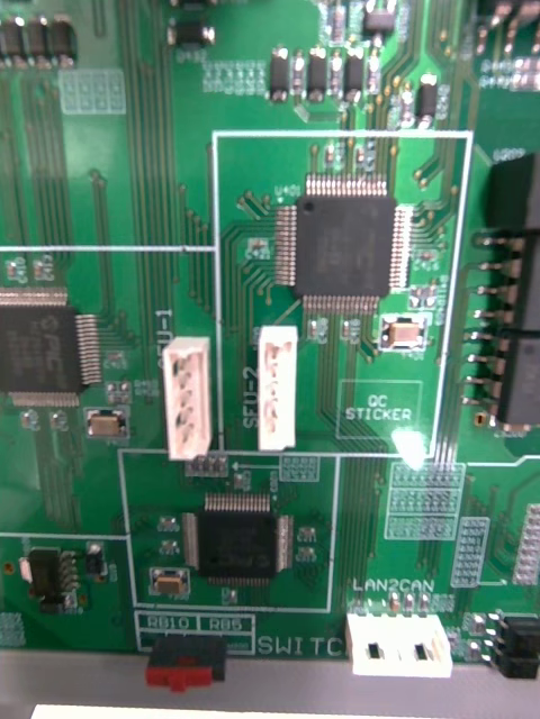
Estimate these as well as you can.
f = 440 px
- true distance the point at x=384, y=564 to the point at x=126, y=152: 57 mm
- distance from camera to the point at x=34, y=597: 59 mm
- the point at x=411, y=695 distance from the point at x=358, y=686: 8 mm
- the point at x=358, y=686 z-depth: 63 mm
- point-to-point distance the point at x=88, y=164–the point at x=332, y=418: 37 mm
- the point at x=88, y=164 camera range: 44 mm
